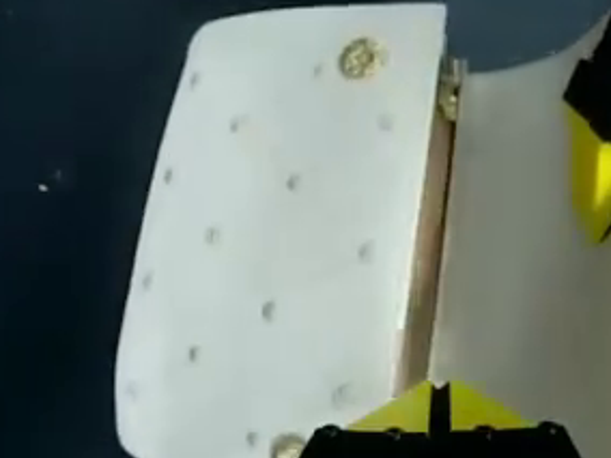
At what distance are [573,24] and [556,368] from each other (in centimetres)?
47.7

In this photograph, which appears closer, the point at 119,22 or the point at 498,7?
the point at 119,22

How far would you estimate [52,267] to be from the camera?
204mm

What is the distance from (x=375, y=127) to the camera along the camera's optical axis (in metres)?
0.163

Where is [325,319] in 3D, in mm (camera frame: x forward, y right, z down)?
(157, 6, 31)

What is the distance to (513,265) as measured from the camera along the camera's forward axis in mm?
151

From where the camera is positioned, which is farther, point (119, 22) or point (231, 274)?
point (119, 22)

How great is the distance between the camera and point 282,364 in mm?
160

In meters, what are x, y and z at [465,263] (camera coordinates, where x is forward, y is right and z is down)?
(0.167, 0.061, 0.014)

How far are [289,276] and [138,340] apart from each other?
8.4 centimetres

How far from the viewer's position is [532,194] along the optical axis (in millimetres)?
150

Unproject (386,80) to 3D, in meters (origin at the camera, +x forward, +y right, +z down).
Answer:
(0.164, 0.029, -0.056)

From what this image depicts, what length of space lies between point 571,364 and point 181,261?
0.155 meters

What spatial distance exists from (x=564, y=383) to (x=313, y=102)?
13.8cm

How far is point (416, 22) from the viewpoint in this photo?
0.160 metres

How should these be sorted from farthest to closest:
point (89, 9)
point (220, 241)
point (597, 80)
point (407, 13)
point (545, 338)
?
1. point (89, 9)
2. point (220, 241)
3. point (407, 13)
4. point (545, 338)
5. point (597, 80)

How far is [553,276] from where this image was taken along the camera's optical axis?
0.135 m

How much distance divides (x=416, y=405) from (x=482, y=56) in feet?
1.103

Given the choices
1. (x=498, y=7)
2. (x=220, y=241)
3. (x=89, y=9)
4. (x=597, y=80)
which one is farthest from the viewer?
(x=498, y=7)

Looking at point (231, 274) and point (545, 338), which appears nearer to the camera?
point (545, 338)

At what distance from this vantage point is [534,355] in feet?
0.444

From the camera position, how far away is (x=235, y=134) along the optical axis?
0.193m

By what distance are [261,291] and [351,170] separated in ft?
0.183
